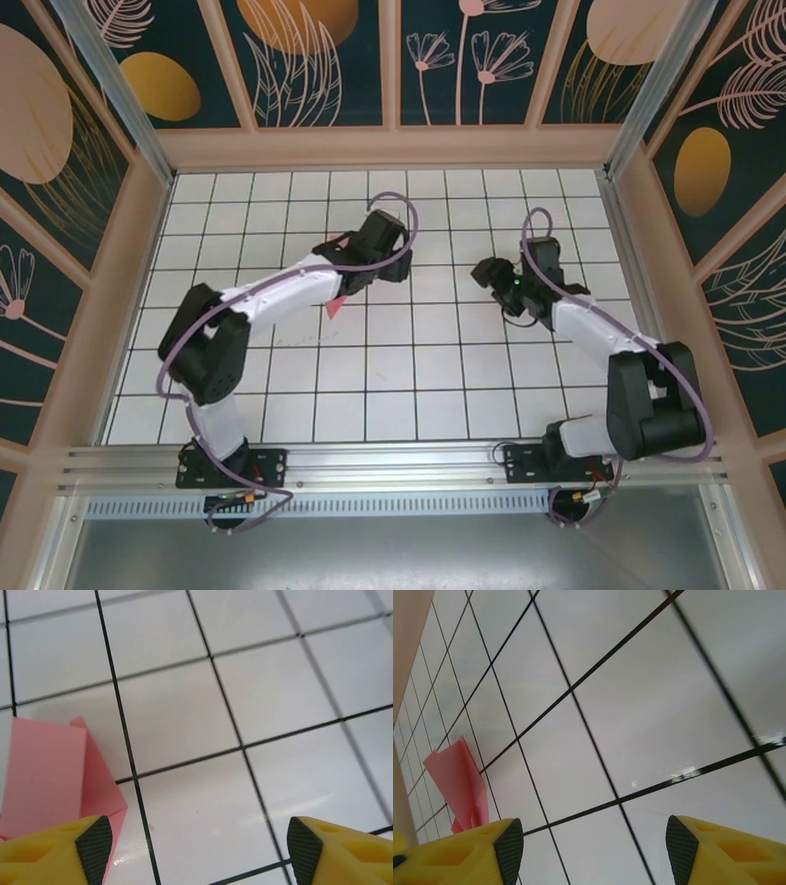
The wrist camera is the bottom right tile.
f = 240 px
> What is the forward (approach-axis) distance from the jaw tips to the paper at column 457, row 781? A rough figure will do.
About 22 cm, forward only.
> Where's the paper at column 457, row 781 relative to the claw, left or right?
Left, judging by the image.
